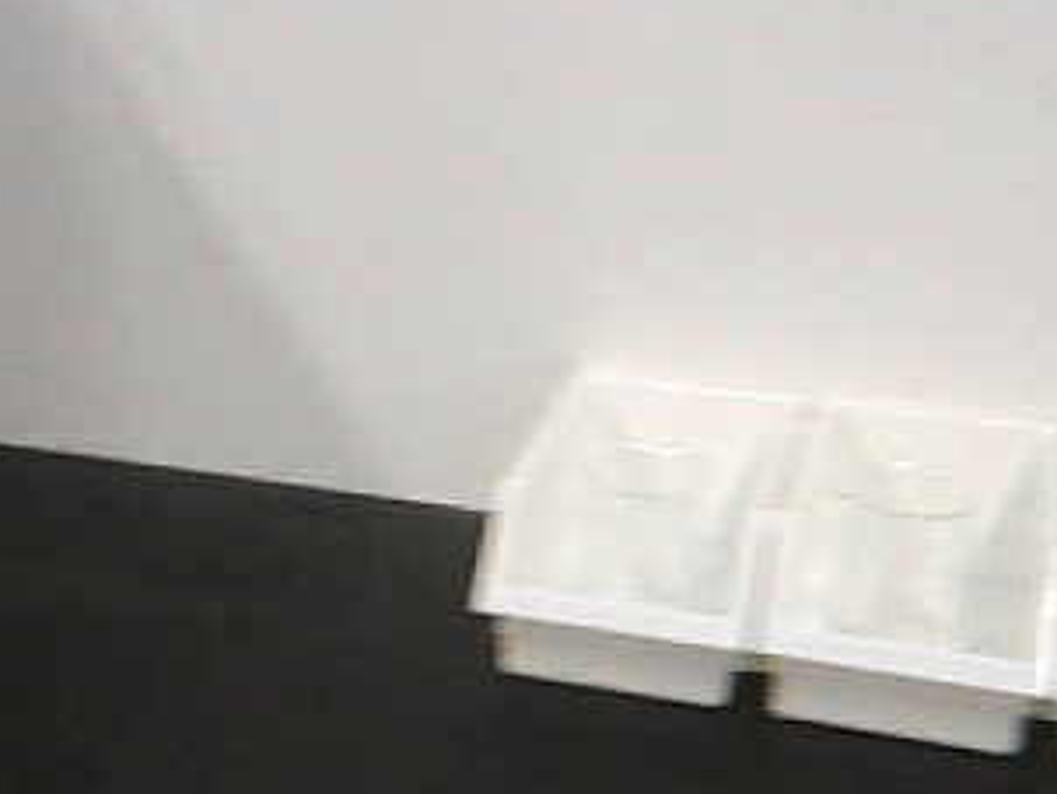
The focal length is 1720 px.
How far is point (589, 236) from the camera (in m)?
1.126
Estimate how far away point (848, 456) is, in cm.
105.3
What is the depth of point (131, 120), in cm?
120.0
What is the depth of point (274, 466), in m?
1.269
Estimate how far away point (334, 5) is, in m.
1.120
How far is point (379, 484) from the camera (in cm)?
124.0
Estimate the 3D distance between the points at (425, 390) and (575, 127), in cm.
21.7
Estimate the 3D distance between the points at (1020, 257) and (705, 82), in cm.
22.0
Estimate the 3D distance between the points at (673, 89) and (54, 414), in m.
0.539
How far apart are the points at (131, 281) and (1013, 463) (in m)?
0.622
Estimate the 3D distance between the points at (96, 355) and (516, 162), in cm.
36.0
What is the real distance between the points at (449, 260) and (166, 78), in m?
0.233
